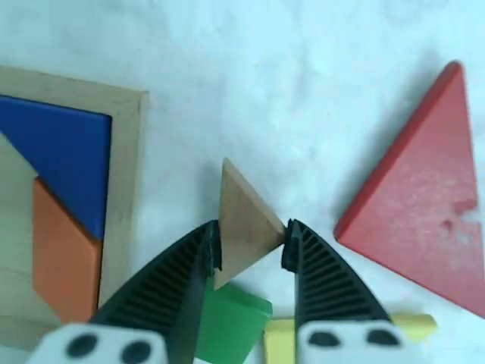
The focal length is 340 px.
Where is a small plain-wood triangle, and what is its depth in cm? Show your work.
Position in the image: (263, 233)
Endpoints: (219, 223), (284, 228)
Size in pixels = sqrt((284 - 219)**2 + (228 - 223)**2) = 65 px
Physical size ~ 2.1 cm
Distance from the camera = focal length * physical size / size in pixels = 340 * 2.1 / 65 = 11.0 cm
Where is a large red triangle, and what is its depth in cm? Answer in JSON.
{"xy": [405, 221], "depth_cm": 11.5}
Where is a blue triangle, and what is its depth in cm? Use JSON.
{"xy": [64, 142], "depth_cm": 11.2}
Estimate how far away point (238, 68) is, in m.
0.11
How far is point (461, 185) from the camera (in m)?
0.11
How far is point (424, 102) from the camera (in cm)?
10.4
